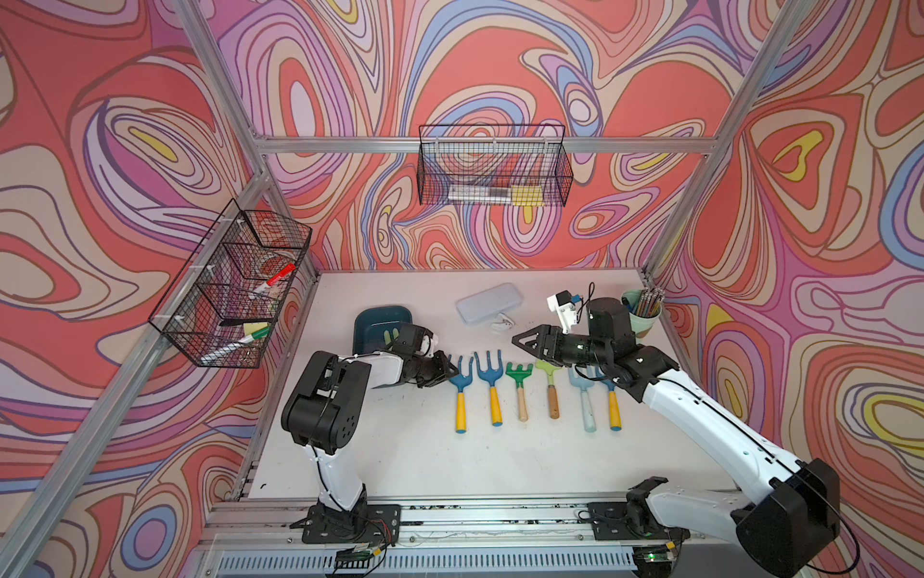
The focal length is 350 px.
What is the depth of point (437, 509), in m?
0.784
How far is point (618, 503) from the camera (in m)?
0.770
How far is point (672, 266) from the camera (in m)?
1.152
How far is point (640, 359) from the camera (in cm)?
56.0
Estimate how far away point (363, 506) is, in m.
0.667
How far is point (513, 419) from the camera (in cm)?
89.9
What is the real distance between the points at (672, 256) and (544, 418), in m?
0.695
